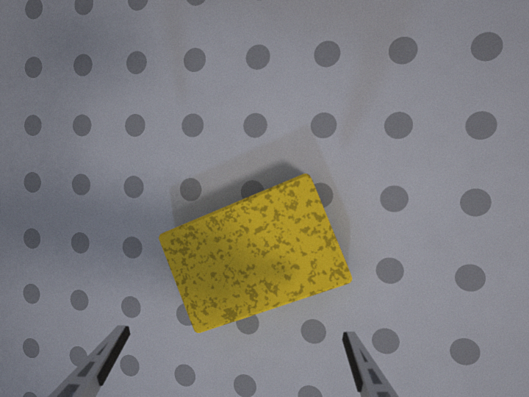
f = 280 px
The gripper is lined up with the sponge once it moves 0.7 centimeters to the right and 0.3 centimeters up.
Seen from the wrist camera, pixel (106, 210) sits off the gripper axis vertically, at 1.0 centimeters up.
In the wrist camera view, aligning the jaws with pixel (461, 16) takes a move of 13.9 centimeters to the right and 14.7 centimeters up.
